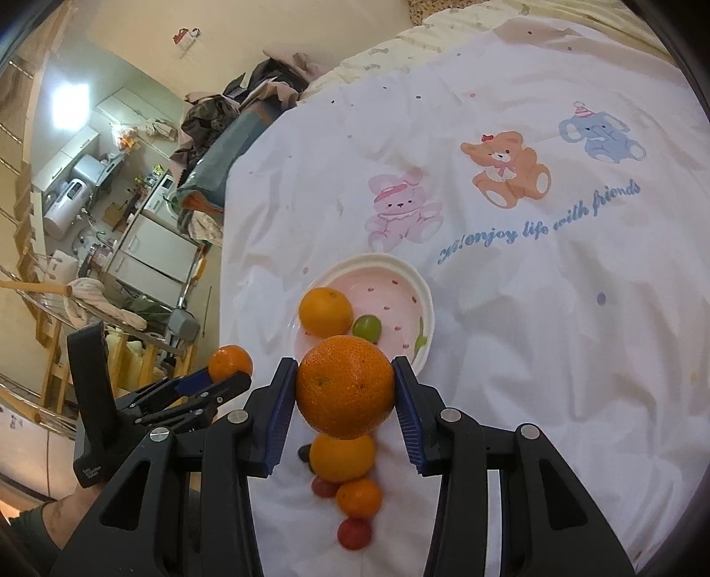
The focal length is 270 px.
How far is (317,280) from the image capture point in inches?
14.26

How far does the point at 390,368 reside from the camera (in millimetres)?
106

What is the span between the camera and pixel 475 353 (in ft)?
0.72

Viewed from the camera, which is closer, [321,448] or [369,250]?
[321,448]

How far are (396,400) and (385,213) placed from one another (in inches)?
12.30

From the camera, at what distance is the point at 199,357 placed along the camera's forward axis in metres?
1.61

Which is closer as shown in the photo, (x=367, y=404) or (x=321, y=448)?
(x=367, y=404)

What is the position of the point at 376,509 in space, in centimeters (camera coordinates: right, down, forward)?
(2.9, 19.5, 19.2)

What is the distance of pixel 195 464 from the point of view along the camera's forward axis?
0.06 meters

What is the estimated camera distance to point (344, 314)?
30.6cm

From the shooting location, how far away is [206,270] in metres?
2.19

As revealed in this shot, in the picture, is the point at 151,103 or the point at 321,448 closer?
the point at 321,448

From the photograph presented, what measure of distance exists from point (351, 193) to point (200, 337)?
172.0cm

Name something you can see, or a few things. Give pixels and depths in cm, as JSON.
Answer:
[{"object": "plate", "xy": [399, 284], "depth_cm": 30.2}, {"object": "small mandarin", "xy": [358, 497], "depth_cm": 19.6}, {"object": "dark grape", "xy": [303, 452], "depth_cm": 26.2}]

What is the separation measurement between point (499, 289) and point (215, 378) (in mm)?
272

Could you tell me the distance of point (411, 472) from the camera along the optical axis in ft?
0.66

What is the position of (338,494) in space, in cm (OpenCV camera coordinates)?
(-0.6, 18.6, 20.6)

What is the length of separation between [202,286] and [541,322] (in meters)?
2.36
